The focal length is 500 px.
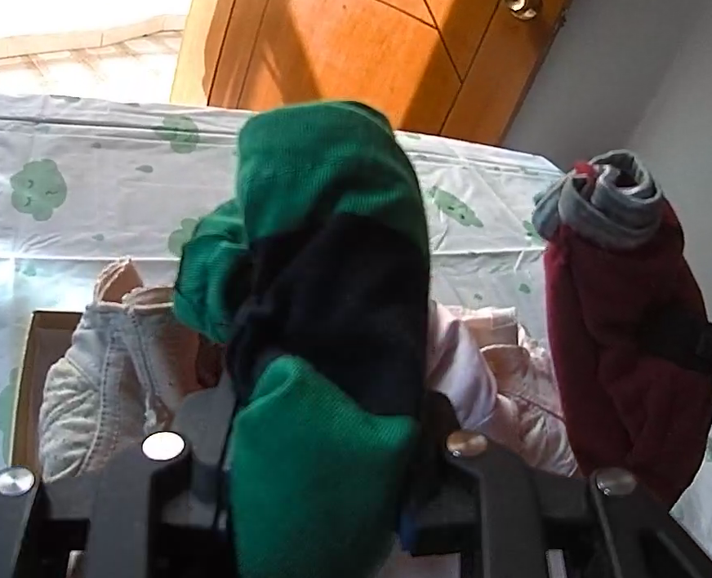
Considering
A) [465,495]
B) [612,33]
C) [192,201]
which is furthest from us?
[612,33]

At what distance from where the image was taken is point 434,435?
8.5 centimetres

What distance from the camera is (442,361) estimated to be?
222 millimetres

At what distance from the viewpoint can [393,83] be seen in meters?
0.94

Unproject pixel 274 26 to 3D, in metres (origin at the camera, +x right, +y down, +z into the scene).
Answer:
(-0.185, -0.611, 1.042)

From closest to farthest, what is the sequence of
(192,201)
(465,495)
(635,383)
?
(465,495), (635,383), (192,201)

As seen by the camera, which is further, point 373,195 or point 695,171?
point 695,171

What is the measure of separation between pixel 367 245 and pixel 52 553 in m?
0.08

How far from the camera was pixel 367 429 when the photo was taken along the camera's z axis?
2.94 inches

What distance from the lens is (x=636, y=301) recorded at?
5.73 inches

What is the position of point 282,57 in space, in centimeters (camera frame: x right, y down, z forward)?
(-16.9, -53.7, 106.7)

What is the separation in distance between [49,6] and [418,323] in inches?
107.73

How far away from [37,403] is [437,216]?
36.6cm

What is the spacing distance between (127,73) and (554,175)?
2256mm

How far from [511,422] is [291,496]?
180 millimetres

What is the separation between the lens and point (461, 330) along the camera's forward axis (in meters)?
0.23

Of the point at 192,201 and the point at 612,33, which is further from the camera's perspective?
the point at 612,33

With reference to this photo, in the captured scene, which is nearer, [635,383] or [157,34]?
[635,383]

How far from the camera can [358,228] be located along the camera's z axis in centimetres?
8.7

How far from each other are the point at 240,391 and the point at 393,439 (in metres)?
0.03

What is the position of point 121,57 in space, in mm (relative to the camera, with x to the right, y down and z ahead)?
(-1258, -1222, 2259)

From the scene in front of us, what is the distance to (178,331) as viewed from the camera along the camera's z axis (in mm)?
175

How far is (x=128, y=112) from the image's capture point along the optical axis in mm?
393
